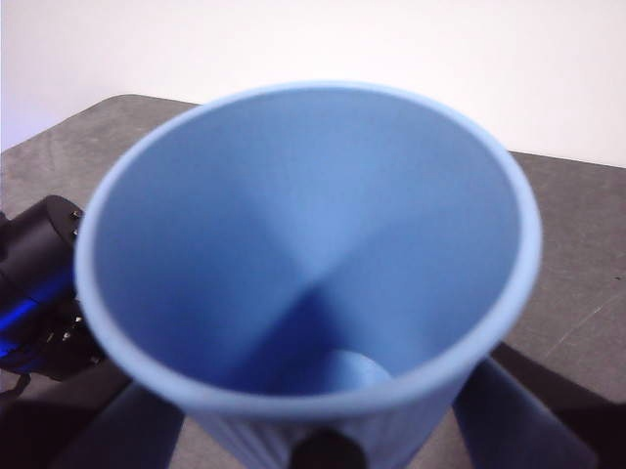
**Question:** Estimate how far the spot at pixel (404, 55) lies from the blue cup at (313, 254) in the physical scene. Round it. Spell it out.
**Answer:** seventy centimetres

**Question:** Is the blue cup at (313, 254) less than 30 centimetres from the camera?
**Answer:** yep

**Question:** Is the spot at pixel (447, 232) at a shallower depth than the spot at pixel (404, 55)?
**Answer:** yep

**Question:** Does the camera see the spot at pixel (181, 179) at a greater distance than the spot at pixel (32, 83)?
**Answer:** nope

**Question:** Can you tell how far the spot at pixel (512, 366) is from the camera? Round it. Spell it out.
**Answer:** nine centimetres

